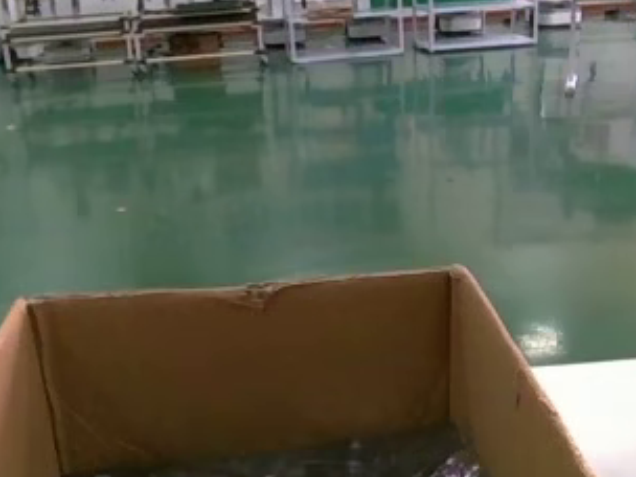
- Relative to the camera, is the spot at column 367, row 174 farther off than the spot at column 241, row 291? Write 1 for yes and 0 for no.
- 1
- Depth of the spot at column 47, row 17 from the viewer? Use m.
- 6.44 m
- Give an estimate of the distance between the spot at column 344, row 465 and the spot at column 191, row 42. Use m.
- 6.33 m
